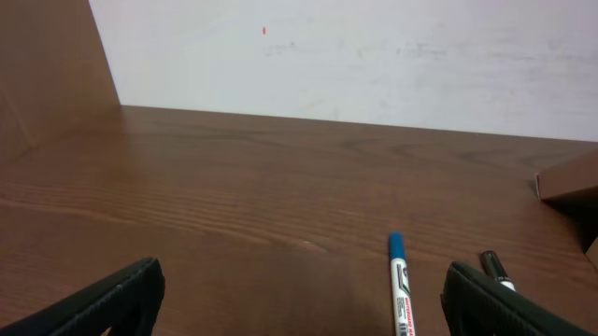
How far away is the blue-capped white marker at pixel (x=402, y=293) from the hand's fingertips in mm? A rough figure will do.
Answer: 203
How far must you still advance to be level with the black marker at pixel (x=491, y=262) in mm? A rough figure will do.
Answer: 157
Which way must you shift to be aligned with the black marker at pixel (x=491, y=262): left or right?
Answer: right
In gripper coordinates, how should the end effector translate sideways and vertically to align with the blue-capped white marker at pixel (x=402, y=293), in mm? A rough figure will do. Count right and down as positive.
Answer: [88, 141]
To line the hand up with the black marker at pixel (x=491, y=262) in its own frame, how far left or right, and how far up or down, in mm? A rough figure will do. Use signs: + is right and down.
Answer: [189, 143]
